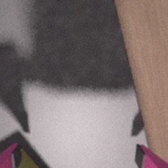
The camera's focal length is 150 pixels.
The point at (116, 28) lies at roughly 11.9 centimeters from the camera.
In this image, the depth of the point at (165, 148) is roughly 84.5 centimeters.
The distance from the camera to the point at (4, 37) is 12.0 centimeters.
The estimated depth of the point at (69, 24) from the camera is 11.8 centimeters.
From the viewpoint of this photo, the point at (90, 26) is 11.9 centimeters away.
In this photo, of the point at (9, 137) and the point at (149, 123), the one closer to the camera is the point at (9, 137).
The straight-line distance between the point at (116, 28) and the point at (90, 26) is 1.9 centimeters.
